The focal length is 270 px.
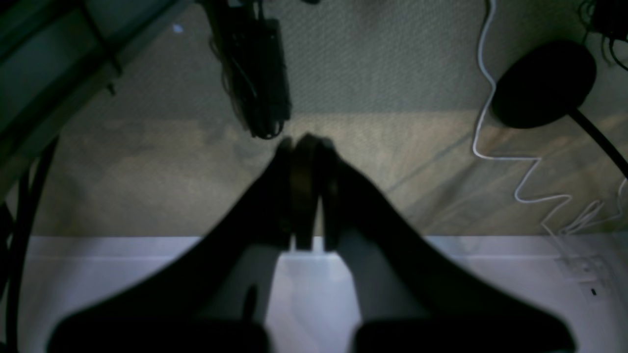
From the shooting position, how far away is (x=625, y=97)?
0.343 m
